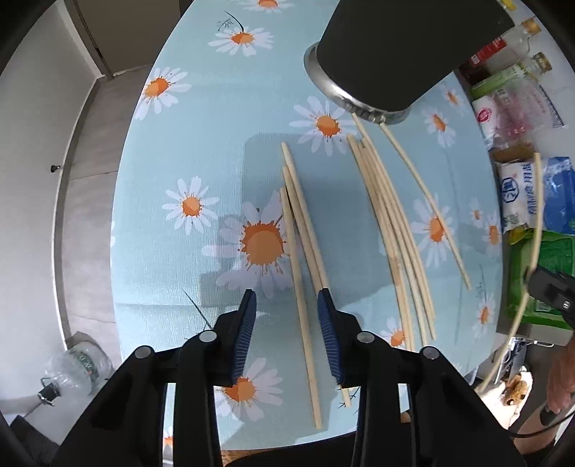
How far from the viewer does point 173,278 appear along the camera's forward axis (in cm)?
12.7

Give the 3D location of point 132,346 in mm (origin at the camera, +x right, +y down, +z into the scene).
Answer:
(-112, 76, 116)

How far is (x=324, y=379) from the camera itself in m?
0.14

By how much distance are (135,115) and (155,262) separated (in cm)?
12.0

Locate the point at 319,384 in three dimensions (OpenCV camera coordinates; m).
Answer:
(0.023, 0.110, 0.142)

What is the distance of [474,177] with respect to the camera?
0.645 ft

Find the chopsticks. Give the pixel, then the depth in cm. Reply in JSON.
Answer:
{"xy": [391, 219], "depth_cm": 16.0}

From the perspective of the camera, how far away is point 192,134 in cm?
13.4

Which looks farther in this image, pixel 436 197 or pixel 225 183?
pixel 436 197

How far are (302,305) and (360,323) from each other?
4.9 cm

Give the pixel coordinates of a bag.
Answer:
[528,194]

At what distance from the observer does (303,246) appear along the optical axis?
0.14m

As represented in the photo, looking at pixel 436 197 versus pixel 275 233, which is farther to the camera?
pixel 436 197

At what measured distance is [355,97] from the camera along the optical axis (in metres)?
0.15

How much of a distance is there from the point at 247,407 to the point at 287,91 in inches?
9.80

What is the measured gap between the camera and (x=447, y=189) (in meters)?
0.18

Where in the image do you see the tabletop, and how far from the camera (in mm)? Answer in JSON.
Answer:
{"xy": [151, 201], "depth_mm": 127}

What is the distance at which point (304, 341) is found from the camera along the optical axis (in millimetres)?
141

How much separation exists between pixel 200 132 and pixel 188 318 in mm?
128

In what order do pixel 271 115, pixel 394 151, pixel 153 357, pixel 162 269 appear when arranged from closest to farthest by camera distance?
pixel 153 357 → pixel 162 269 → pixel 271 115 → pixel 394 151
